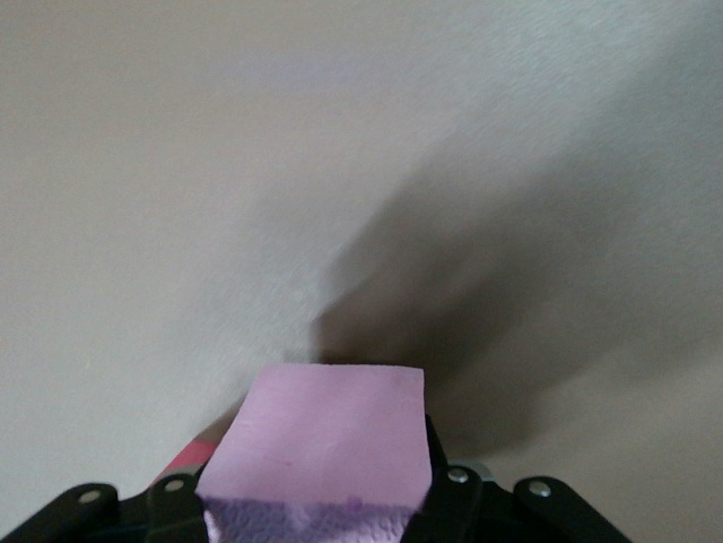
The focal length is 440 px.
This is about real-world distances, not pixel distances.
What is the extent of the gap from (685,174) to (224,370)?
0.187 metres

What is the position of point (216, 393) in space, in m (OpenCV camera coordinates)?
(-0.068, 0.055, 0.202)

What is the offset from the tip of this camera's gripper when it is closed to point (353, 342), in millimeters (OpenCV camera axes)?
(6, -32, 11)

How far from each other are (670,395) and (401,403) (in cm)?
9.5

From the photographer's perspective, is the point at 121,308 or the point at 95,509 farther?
the point at 121,308

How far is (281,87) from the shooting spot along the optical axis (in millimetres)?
152

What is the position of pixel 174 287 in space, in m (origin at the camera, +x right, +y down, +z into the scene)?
(-0.083, 0.006, 0.190)

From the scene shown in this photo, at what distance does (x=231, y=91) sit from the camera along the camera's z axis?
0.157 metres

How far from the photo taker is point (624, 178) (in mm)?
133

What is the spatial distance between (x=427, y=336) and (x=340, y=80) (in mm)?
96

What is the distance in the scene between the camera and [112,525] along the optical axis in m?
0.101

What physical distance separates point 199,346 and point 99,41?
128mm

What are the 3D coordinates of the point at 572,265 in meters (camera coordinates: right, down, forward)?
(0.069, -0.003, 0.144)

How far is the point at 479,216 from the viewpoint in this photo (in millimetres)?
148

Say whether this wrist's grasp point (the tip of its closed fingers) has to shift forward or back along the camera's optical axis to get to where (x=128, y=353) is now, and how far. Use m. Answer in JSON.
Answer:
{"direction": "forward", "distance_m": 0.046}

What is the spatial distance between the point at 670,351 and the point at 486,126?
0.096 meters

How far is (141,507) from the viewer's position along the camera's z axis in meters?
0.109

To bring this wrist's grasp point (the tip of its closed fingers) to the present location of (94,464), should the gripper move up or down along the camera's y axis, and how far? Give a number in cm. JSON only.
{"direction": "down", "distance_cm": 4.7}

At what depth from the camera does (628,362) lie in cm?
14.9

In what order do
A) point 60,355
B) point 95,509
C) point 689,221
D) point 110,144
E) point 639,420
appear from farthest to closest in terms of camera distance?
point 60,355
point 110,144
point 639,420
point 689,221
point 95,509

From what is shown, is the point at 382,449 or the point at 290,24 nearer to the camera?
the point at 382,449

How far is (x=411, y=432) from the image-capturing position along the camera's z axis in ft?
0.393

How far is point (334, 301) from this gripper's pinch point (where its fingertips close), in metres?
0.049

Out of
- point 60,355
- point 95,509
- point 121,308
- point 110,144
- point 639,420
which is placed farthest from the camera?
point 60,355

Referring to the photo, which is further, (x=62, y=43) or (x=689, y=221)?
(x=62, y=43)

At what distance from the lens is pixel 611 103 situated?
0.128 meters

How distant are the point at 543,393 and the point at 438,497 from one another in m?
0.076
